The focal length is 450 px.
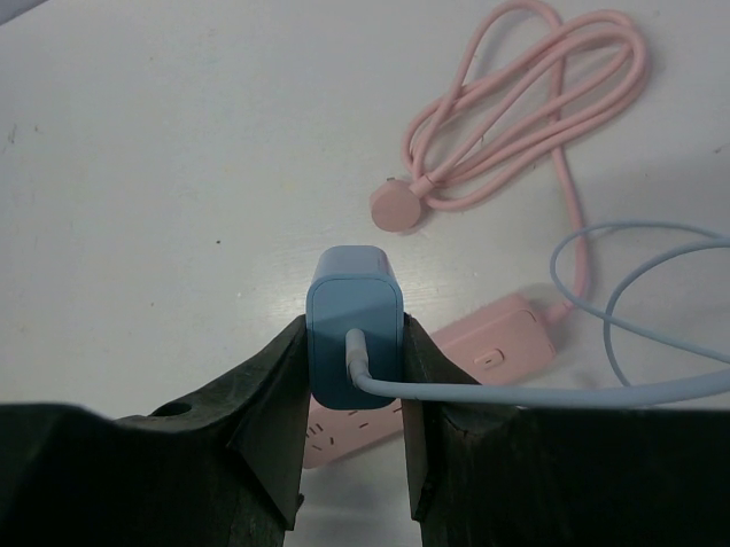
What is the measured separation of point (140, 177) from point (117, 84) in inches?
4.95

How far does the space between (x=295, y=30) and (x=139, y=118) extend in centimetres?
20.3

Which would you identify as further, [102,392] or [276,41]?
[102,392]

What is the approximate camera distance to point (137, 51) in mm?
503

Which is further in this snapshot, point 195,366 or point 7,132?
point 7,132

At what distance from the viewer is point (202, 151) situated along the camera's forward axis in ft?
1.461

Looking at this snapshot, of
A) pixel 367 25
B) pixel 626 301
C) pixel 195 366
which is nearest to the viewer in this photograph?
pixel 626 301

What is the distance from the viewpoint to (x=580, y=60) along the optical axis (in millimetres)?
310

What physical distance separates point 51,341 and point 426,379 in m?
0.550

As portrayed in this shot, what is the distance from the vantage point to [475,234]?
32.7 centimetres

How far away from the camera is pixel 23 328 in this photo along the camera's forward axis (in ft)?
1.729

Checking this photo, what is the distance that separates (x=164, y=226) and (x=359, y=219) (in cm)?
21.6

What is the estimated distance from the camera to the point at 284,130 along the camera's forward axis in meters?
0.408

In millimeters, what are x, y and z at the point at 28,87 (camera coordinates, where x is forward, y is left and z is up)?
(581, 434, 240)

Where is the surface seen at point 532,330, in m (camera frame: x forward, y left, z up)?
(0.285, -0.106, -0.037)

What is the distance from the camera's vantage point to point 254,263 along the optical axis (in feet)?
1.325

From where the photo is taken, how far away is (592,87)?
0.964 feet

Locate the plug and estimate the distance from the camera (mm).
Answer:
(354, 298), 125 mm
